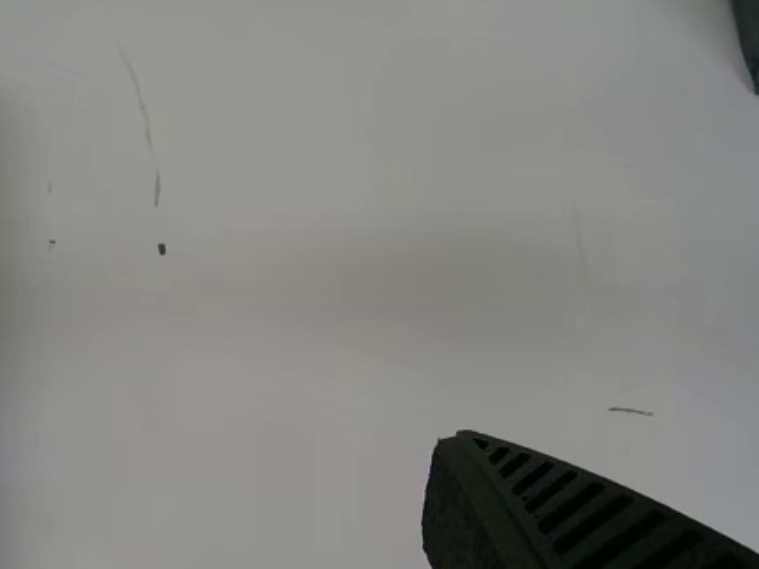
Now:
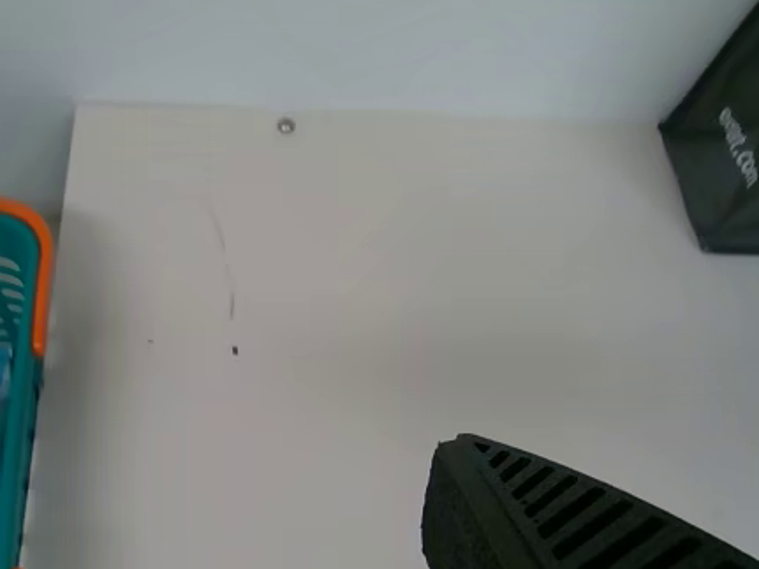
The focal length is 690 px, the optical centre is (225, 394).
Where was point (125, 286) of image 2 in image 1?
[21, 170]
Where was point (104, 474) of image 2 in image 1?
[0, 416]
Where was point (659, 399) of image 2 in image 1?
[697, 290]
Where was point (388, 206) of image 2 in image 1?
[358, 53]
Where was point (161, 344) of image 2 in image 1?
[68, 244]
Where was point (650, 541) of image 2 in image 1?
on the gripper
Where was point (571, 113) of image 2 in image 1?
out of view
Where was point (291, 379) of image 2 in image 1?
[235, 283]
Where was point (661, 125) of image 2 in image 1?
out of view
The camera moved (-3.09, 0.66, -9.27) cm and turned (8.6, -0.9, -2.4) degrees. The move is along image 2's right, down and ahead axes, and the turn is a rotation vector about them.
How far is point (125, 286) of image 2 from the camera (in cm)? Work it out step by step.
In image 1: (21, 170)
Lens distortion: small
Without the rotation = (21, 170) rotated by (-8.6, 0.9, 2.4) degrees = (47, 273)
Shift in x = 47 - 125 = -78 px
Pixels from centre = 47 - 225 = -178 px
Depth = (focal length · move right - pixels from centre · move ahead) / shift = (690 · (-3.09) - (-178) · (-9.27)) / (-78) = (-2132.1 - 1650.06) / (-78) = -3782.16 / (-78) = 48.5 cm
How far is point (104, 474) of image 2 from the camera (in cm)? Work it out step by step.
In image 1: (0, 416)
Lens distortion: small
Without the rotation = (0, 416) rotated by (-8.6, 0.9, 2.4) degrees = (6, 511)
Shift in x = 6 - 104 = -98 px
Pixels from centre = 6 - 225 = -219 px
Depth = (focal length · move right - pixels from centre · move ahead) / shift = (690 · (-3.09) - (-219) · (-9.27)) / (-98) = (-2132.1 - 2030.13) / (-98) = -4162.23 / (-98) = 42.5 cm
